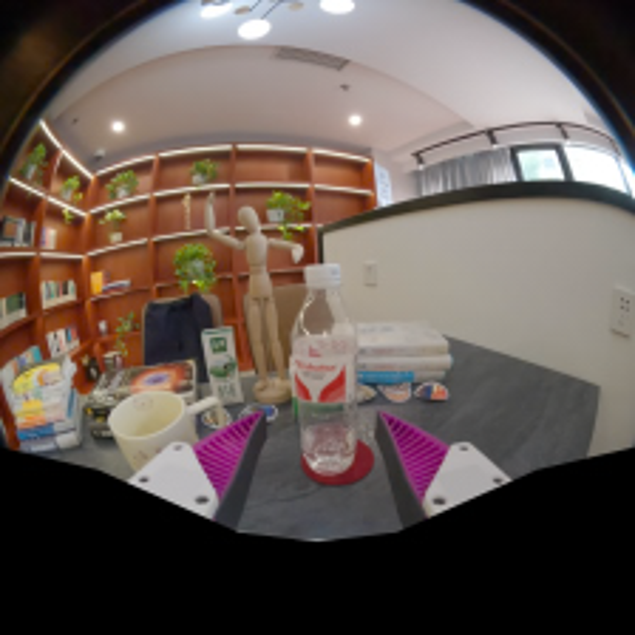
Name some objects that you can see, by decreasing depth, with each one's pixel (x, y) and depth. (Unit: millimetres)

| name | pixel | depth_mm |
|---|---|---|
| green potted plant | [287, 211] | 2161 |
| green potted plant | [194, 262] | 1945 |
| green potted plant | [128, 324] | 1875 |
| green potted plant | [202, 171] | 1834 |
| chair | [290, 299] | 1056 |
| white wall socket | [369, 270] | 995 |
| green white box | [216, 344] | 371 |
| wooden mannequin figure | [256, 245] | 364 |
| red round coaster | [364, 460] | 254 |
| clear plastic bottle | [324, 338] | 201 |
| white mug | [143, 423] | 195 |

